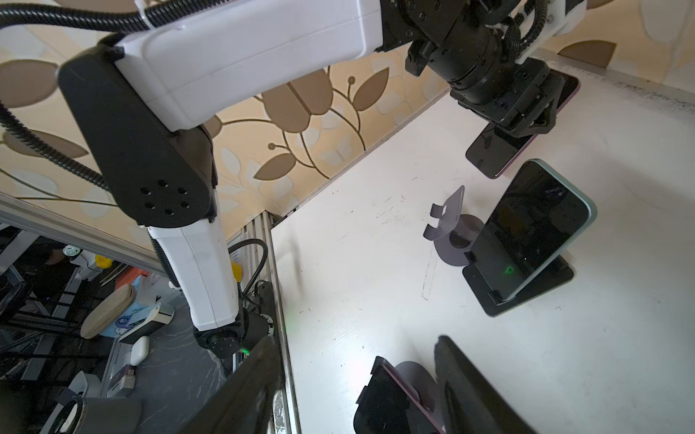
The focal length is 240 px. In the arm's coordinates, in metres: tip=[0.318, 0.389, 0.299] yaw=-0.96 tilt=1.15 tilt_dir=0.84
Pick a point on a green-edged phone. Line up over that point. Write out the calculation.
Green-edged phone: pixel (526, 233)
Spot straight below the gripper: (459, 386)
Error right in the picture ≈ 0.105 m
Error up in the picture ≈ 0.111 m
Picture right, in the arm's axes = (cos(yaw), sin(yaw)) = (cos(-0.96), sin(-0.96)) = (0.574, -0.819)
Picture up, in the arm's axes = (-sin(yaw), cos(yaw)) = (0.819, 0.574)
Move = error right × picture right + error up × picture up = 0.105 × (0.574, -0.819) + 0.111 × (0.819, 0.574) = (0.151, -0.022) m
New position = tip + move = (0.318, 0.389) + (0.151, -0.022) = (0.469, 0.367) m
Length of the move = √(0.151² + (-0.022)²) = 0.153 m
Lined up to begin with (within 0.02 m)? 0.153 ≥ 0.02, so no
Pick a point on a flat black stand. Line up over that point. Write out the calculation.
Flat black stand: pixel (545, 285)
Spot straight below the gripper: (459, 386)
Error right in the picture ≈ 0.126 m
Error up in the picture ≈ 0.096 m
Picture right, in the arm's axes = (cos(yaw), sin(yaw)) = (cos(-0.96), sin(-0.96)) = (0.574, -0.819)
Picture up, in the arm's axes = (-sin(yaw), cos(yaw)) = (0.819, 0.574)
Move = error right × picture right + error up × picture up = 0.126 × (0.574, -0.819) + 0.096 × (0.819, 0.574) = (0.151, -0.048) m
New position = tip + move = (0.318, 0.389) + (0.151, -0.048) = (0.469, 0.341) m
Length of the move = √(0.151² + (-0.048)²) = 0.158 m
Lined up to begin with (within 0.02 m)? 0.158 ≥ 0.02, so no
